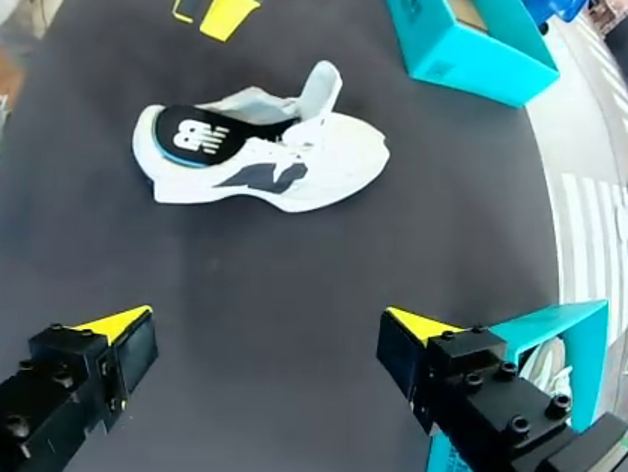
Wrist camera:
I need to know if pixel (495, 194) is closer than 10 inches to the camera.

No.

Does pixel (101, 405) or pixel (514, 205) sit farther from the camera?

Pixel (514, 205).

What's the range from the camera to pixel (65, 161)? Report lengths in inches.

12.1 inches.

